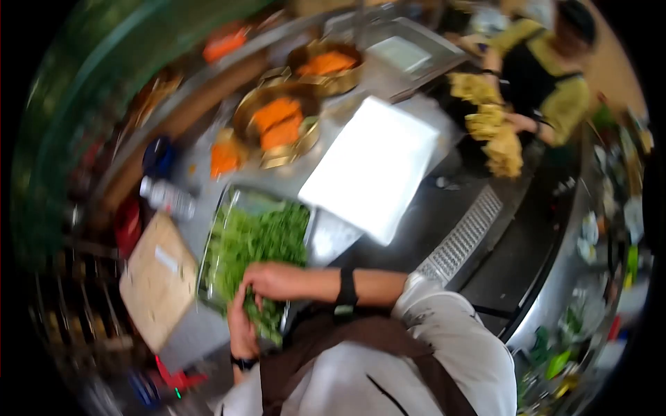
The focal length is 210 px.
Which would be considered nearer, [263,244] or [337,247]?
[263,244]

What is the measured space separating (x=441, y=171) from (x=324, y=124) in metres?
1.092

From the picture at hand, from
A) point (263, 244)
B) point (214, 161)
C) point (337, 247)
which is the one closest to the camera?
point (263, 244)

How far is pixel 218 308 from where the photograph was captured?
51.5 centimetres

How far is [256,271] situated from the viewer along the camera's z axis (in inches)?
14.04

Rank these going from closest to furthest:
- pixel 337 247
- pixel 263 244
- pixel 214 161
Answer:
pixel 263 244 < pixel 337 247 < pixel 214 161

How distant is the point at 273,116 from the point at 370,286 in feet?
1.823

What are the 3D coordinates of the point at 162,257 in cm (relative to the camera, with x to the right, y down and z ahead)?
(-59.4, 19.3, 53.6)

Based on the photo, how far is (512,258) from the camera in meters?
0.952

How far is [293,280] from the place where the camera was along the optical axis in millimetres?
342

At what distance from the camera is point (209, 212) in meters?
0.634

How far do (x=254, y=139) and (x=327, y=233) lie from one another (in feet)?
1.313

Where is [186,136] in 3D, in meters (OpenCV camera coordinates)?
(-0.601, -0.262, 0.683)

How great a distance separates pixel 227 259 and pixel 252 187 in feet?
0.746

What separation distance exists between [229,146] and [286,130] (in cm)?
18.5

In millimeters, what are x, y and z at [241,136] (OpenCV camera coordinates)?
(-317, -222, 656)

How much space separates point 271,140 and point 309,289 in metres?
0.472

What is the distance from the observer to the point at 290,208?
0.586 meters

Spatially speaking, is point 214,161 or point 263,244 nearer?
point 263,244

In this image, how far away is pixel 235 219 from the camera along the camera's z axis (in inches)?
23.06

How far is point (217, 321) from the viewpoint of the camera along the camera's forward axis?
0.501m

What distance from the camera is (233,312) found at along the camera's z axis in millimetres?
337
